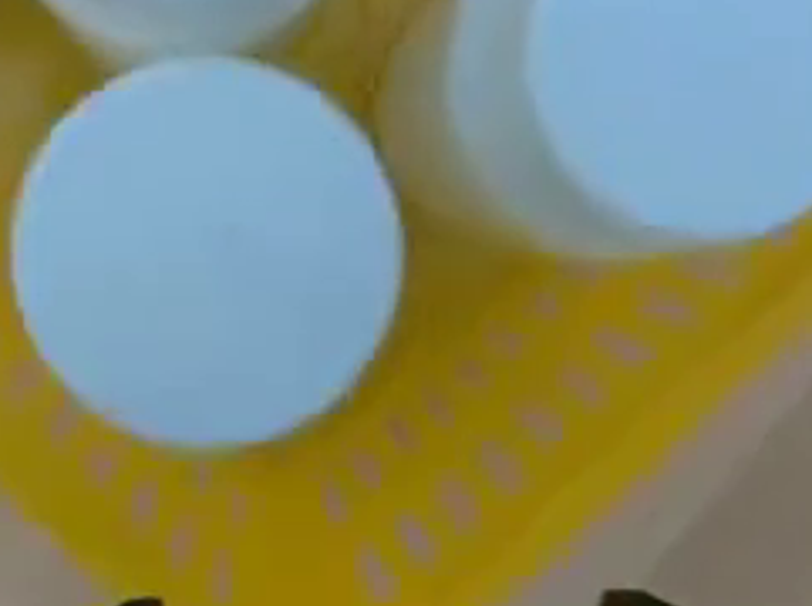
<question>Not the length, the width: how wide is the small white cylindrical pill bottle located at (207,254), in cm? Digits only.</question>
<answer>3.8</answer>
